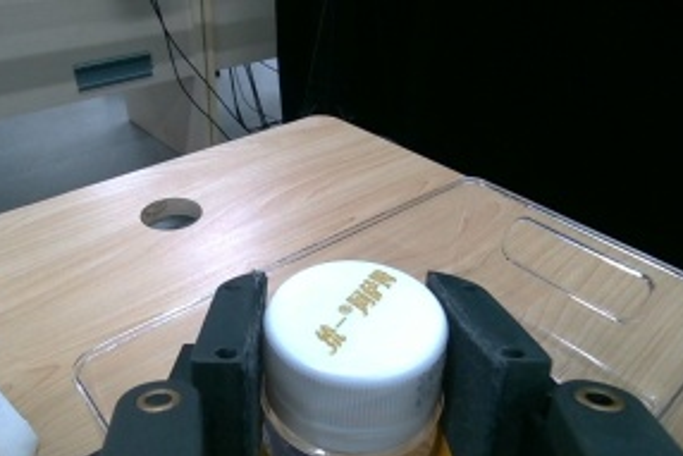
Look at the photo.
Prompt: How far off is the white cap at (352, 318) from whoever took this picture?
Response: 8.8 cm

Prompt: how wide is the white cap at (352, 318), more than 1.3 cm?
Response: yep

